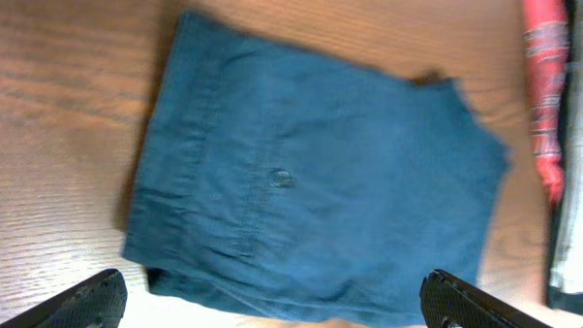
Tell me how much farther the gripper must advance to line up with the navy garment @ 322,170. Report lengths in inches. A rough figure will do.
8 in
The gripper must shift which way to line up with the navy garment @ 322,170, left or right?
right
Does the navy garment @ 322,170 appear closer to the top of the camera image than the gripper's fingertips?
yes
